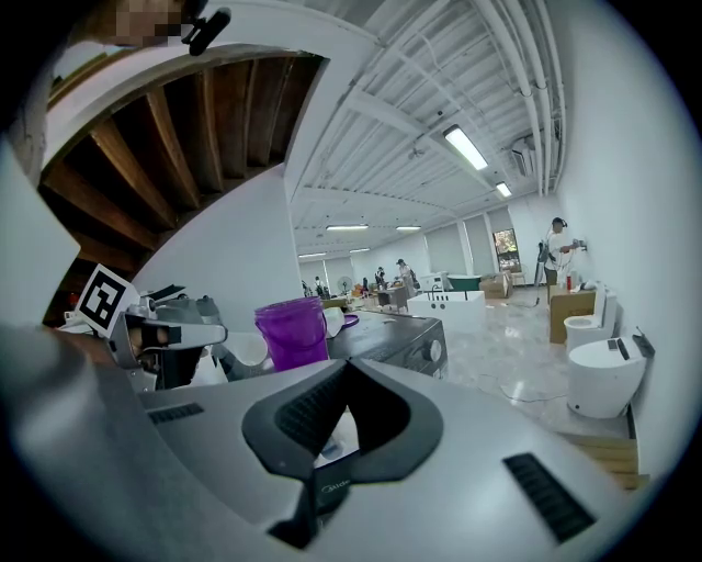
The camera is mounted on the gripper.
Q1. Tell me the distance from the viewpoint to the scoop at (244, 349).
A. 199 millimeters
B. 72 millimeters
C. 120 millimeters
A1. A.

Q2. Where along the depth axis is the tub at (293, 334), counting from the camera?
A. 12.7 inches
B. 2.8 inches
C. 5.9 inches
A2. A.

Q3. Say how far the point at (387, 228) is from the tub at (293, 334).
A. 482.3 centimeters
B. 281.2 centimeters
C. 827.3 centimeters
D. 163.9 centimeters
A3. A.

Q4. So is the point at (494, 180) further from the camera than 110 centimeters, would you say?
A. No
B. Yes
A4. B.

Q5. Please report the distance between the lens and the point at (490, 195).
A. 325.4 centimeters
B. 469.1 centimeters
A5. A.

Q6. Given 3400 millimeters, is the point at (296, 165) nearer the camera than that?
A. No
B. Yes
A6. B.

